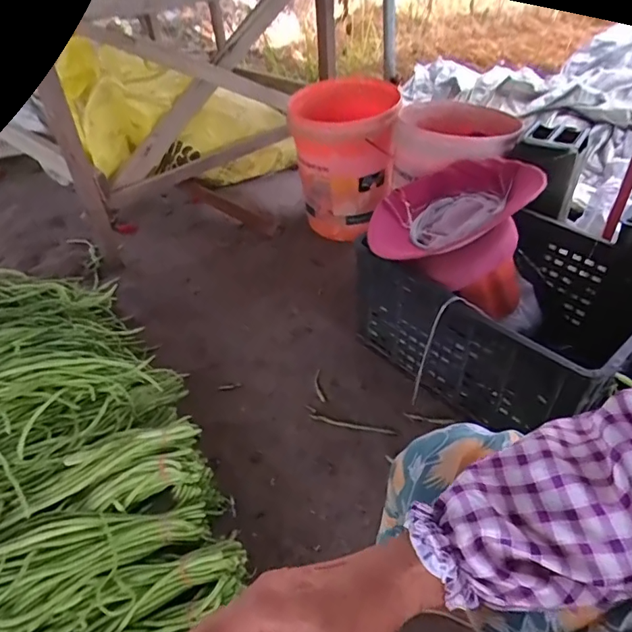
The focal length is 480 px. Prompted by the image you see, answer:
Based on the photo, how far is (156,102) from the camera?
1.307 m

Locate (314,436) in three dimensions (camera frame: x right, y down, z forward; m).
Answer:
(-0.003, 0.236, 0.945)

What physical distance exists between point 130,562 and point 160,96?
113.5 cm

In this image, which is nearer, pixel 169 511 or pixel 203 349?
pixel 169 511

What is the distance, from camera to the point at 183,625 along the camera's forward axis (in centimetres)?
62.4

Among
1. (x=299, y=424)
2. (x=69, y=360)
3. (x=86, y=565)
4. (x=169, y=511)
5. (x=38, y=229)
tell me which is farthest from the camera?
(x=38, y=229)

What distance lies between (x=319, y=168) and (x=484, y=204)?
1.600 feet

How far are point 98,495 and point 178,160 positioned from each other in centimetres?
108.6

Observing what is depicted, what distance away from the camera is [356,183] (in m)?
1.336

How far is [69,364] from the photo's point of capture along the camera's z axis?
0.852 m

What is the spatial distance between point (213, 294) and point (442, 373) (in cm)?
64.0

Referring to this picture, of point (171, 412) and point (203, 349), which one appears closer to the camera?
point (171, 412)

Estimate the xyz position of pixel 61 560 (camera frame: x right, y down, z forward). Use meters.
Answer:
(-0.340, 0.326, 0.645)

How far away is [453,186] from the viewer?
106.4 centimetres

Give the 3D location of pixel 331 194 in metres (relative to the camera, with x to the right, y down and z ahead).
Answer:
(0.046, -0.350, 1.389)

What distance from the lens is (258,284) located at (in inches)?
51.67

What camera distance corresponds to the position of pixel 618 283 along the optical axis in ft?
3.288

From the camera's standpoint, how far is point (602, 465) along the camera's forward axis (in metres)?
0.285

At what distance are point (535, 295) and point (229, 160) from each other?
1.066 meters

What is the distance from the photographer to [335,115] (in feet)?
4.667

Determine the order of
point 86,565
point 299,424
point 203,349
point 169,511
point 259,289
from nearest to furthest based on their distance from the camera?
point 86,565 < point 169,511 < point 299,424 < point 203,349 < point 259,289

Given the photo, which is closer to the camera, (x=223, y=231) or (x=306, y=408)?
(x=306, y=408)

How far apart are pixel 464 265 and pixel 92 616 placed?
31.11 inches
